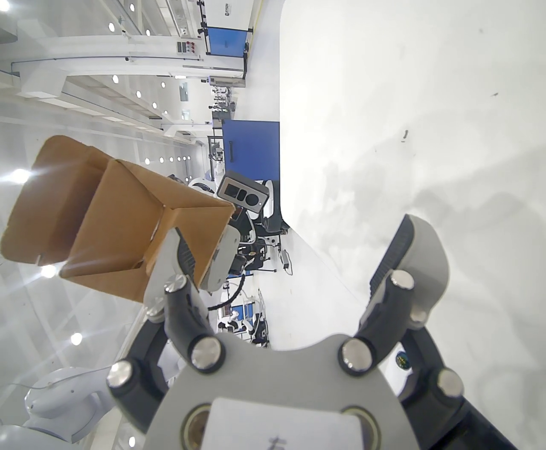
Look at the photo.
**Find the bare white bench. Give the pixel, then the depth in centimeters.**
<404, 84>, 19.4 cm

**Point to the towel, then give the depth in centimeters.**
I'd need a view that shows the towel, and this one doesn't.

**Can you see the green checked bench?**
no

